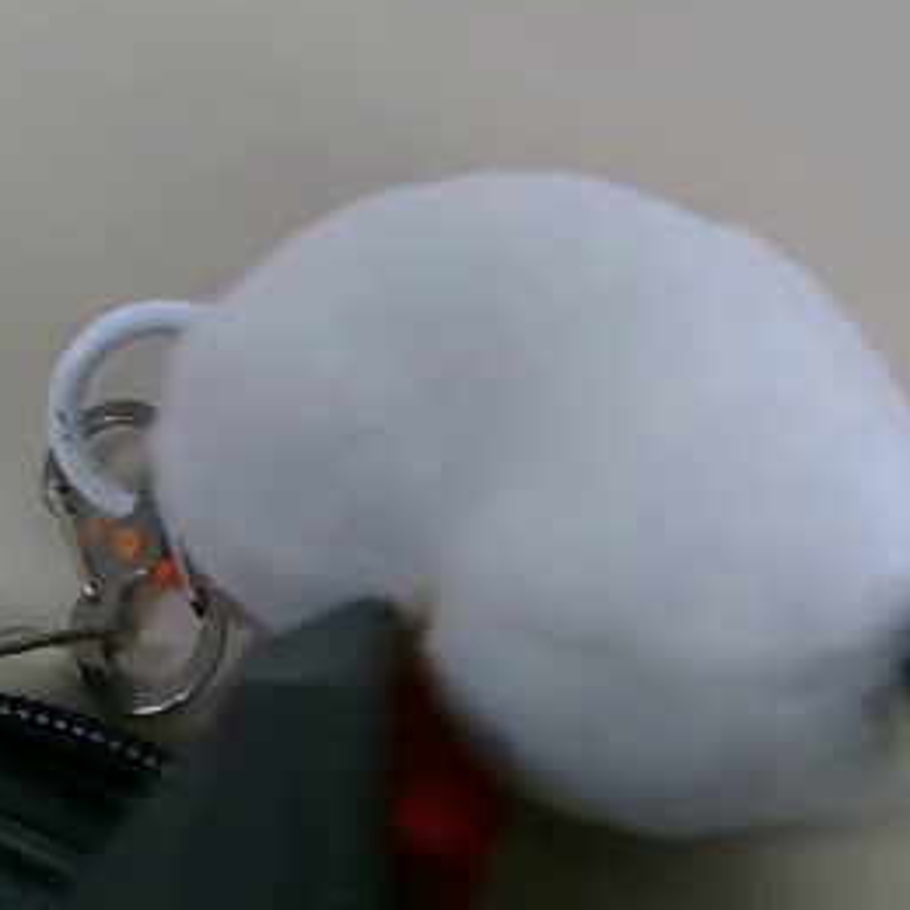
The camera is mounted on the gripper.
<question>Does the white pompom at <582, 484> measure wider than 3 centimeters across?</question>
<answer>Yes</answer>
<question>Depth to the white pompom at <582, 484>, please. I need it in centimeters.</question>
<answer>Around 9.5 centimeters.</answer>
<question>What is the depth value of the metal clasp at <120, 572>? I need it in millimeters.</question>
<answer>125 millimeters from the camera.</answer>
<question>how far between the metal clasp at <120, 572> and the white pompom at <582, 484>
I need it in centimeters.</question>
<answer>Roughly 5.1 centimeters.</answer>
